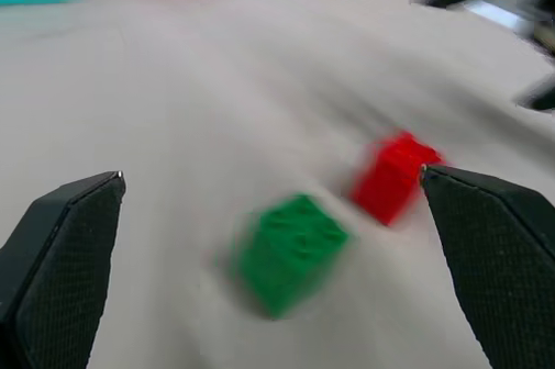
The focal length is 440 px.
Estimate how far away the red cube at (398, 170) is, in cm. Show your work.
Real size ≈ 4.7 cm
Endpoints: (367, 212), (419, 143)
Size in pixels = √((419 − 367)² + (212 − 143)²) = 86 px
Depth = focal length × real size / size in pixels = 440 × 4.7 / 86 = 24.0 cm
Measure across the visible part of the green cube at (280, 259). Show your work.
Real size ≈ 4.7 cm
Endpoints: (250, 290), (326, 214)
Size in pixels = √((326 − 250)² + (290 − 214)²) = 107 px
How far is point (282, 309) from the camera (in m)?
0.177
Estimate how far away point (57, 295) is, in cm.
6.7
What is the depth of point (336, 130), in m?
0.300
